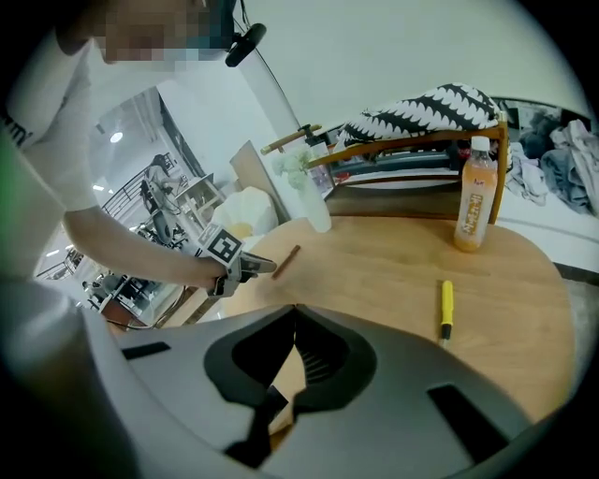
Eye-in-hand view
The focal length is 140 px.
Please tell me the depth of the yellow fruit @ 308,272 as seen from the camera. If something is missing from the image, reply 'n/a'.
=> n/a
What is the Euclidean distance between the point at 410,283 and the point at 343,253?
=> The vector from the point at 410,283 to the point at 343,253 has a length of 182 mm.
If I'm looking through this camera, how far away is the stick @ 287,259? If something is missing from the image, reply 'n/a'.
=> The camera is separated from the stick @ 287,259 by 460 mm.
